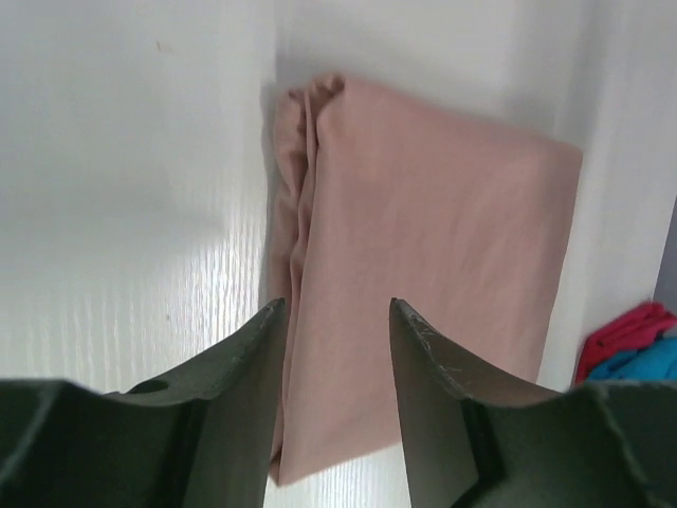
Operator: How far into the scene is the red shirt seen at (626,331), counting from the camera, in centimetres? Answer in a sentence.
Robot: The estimated depth of the red shirt seen at (626,331) from the camera is 48.9 cm.
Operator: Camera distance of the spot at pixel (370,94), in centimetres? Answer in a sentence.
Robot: The distance between the lens and the spot at pixel (370,94) is 19.9 cm.
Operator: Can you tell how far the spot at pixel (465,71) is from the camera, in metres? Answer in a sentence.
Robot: The distance between the lens and the spot at pixel (465,71) is 0.256 m.
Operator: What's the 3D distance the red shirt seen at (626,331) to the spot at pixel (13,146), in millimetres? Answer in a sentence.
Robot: The red shirt seen at (626,331) and the spot at pixel (13,146) sit about 593 mm from each other.
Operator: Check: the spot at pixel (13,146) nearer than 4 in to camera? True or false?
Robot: False
